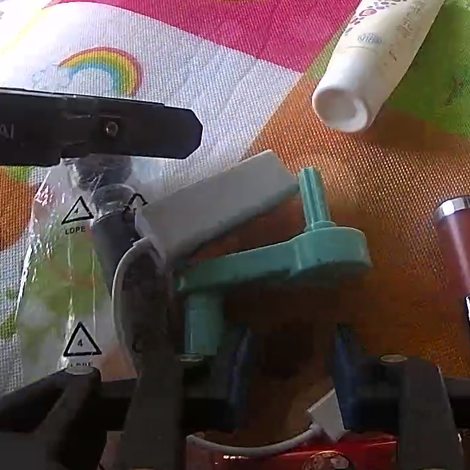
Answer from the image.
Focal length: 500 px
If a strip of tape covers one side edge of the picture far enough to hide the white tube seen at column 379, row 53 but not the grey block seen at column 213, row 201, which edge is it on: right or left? right
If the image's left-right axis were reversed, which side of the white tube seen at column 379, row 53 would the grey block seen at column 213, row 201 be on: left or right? right
